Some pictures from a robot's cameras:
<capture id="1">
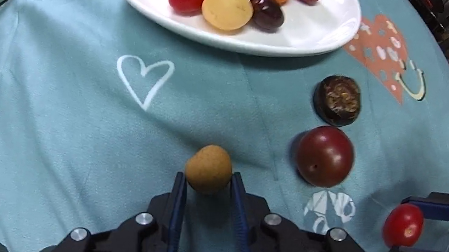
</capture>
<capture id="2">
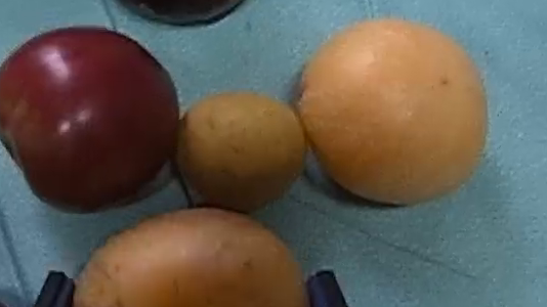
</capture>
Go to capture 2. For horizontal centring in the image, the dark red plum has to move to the right.
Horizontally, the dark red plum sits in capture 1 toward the right.
